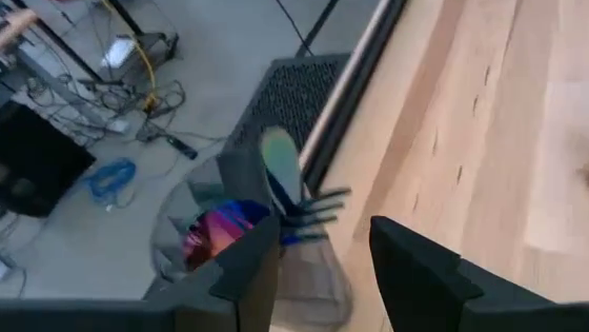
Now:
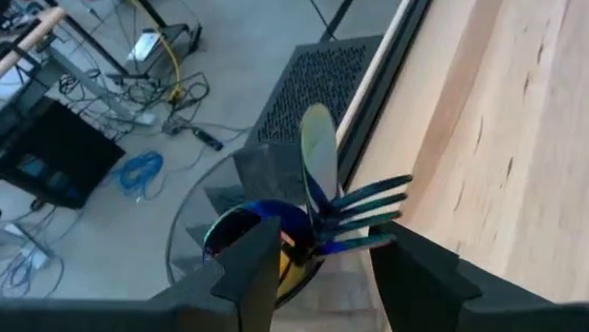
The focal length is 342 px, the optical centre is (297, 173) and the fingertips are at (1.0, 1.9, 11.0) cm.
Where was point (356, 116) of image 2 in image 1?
[325, 129]
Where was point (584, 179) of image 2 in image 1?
[520, 186]
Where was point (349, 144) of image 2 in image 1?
[319, 154]
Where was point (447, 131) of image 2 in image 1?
[407, 142]
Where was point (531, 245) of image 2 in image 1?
[475, 243]
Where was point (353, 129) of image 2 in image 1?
[323, 140]
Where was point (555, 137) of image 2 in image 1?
[498, 150]
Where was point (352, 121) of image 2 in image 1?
[322, 133]
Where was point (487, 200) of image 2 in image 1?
[439, 203]
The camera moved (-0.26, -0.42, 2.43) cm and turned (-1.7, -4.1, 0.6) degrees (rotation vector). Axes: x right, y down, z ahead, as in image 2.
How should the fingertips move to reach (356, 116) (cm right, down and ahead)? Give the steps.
Match in image 1: (325, 129)
Lens distortion: small
With the camera's turn undone = (325, 129) rotated by (1.7, 4.1, -0.6) degrees = (349, 118)
Parallax in x = 349 - 356 = -7 px, too small to triangulate
Depth ≈ 35.8 cm
Right of the camera = (x - centre x) * depth / focal length = (356 - 297) * 35.8 / 342 = 6.2 cm
Down from the camera = (y - centre y) * depth / focal length = (116 - 173) * 35.8 / 342 = -6.0 cm
Offset = (right, down, depth) - fingertips = (6.2, -6.0, 35.8) - (1.0, 1.9, 11.0) = (5.2, -7.9, 24.8) cm
Would the fingertips close on that exact spot? no
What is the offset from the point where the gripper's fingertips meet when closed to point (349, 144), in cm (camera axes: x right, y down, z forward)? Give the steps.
Match in image 1: (319, 154)
Lens distortion: small
With the camera's turn undone = (319, 154) rotated by (1.7, 4.1, -0.6) degrees = (344, 143)
Parallax in x = 344 - 349 = -5 px, too small to triangulate
Depth ≈ 34.3 cm
Right of the camera = (x - centre x) * depth / focal length = (349 - 297) * 34.3 / 342 = 5.2 cm
Down from the camera = (y - centre y) * depth / focal length = (144 - 173) * 34.3 / 342 = -2.9 cm
Offset = (right, down, depth) - fingertips = (5.2, -2.9, 34.3) - (1.0, 1.9, 11.0) = (4.2, -4.8, 23.3) cm
Would the fingertips close on that exact spot? no
